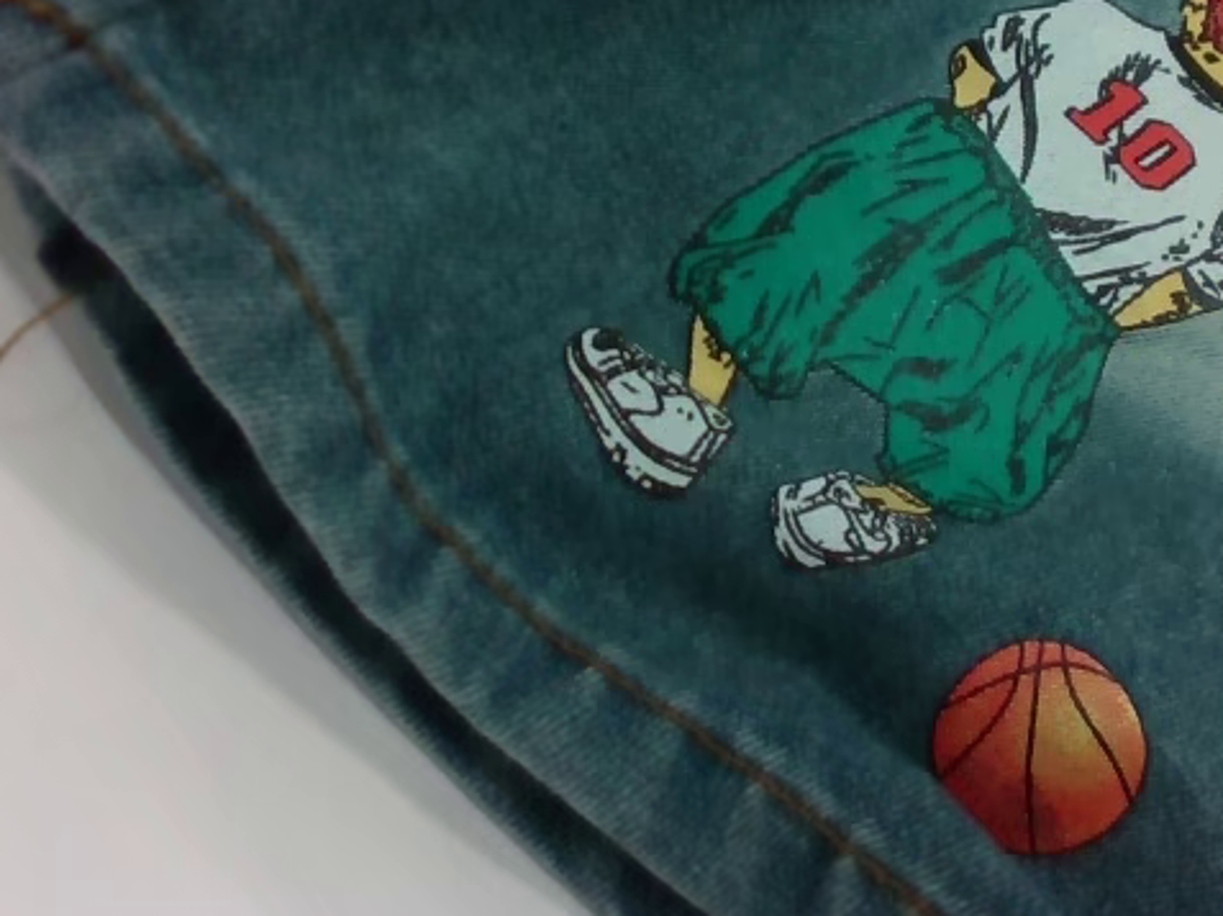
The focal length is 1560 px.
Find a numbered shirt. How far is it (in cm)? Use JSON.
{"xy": [1149, 173], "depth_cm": 24.8}
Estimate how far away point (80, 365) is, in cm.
17.8
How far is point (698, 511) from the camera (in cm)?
19.6
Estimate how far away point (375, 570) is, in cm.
17.6
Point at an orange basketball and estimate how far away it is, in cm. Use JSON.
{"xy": [1037, 745], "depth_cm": 20.1}
